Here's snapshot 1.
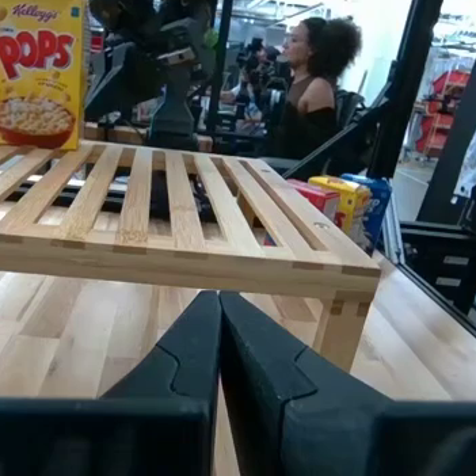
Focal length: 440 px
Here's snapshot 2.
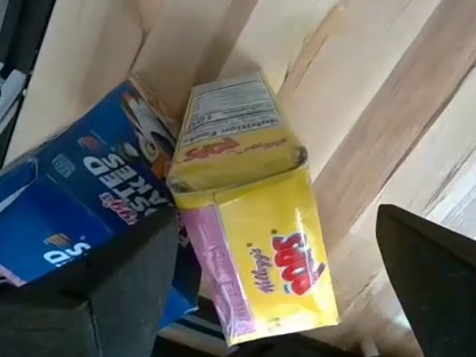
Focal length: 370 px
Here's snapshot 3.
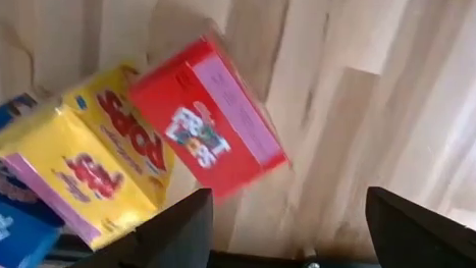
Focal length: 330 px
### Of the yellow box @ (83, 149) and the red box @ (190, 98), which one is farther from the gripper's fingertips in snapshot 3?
The yellow box.

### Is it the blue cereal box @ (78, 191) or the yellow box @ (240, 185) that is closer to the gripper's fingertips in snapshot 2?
The yellow box.

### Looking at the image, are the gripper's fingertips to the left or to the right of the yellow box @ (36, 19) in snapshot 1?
Right.

